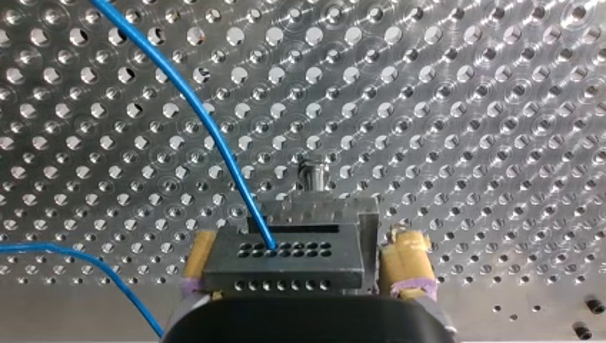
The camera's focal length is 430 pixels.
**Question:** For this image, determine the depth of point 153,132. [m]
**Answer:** Around 0.25 metres

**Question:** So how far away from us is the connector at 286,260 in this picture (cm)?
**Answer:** Around 11 centimetres

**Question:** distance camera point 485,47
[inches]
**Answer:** Around 9 inches

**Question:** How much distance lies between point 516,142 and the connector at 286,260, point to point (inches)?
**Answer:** Around 8 inches

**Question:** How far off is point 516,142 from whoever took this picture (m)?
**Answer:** Around 0.25 metres

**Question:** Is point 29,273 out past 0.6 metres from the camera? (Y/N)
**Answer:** N

